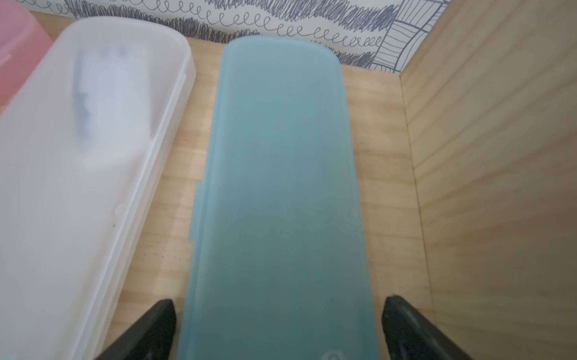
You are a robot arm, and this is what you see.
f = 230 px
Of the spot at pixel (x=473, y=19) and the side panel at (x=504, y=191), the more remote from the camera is the spot at pixel (x=473, y=19).
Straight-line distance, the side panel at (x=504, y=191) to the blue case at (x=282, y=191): 0.086 metres.
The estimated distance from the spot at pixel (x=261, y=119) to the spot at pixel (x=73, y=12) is 0.376 metres.
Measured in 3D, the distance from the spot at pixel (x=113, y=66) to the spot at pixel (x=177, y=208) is 0.079 metres.
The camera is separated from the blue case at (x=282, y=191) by 0.111 metres.
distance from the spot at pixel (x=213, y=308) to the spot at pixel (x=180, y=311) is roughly 0.022 metres
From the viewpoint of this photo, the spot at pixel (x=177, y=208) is 0.115 metres away.
